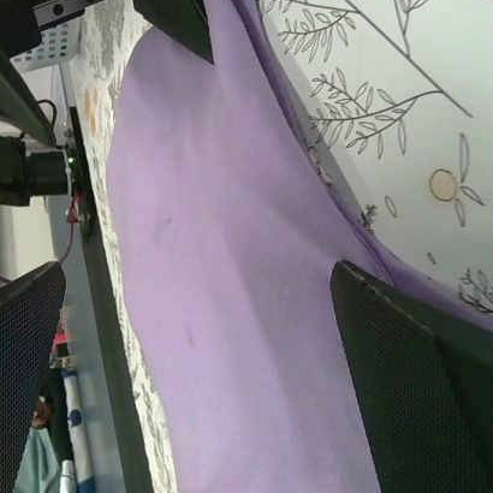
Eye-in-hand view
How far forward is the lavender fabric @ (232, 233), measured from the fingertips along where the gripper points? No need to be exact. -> That'd be 0.04 m.
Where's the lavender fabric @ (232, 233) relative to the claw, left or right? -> The answer is right.
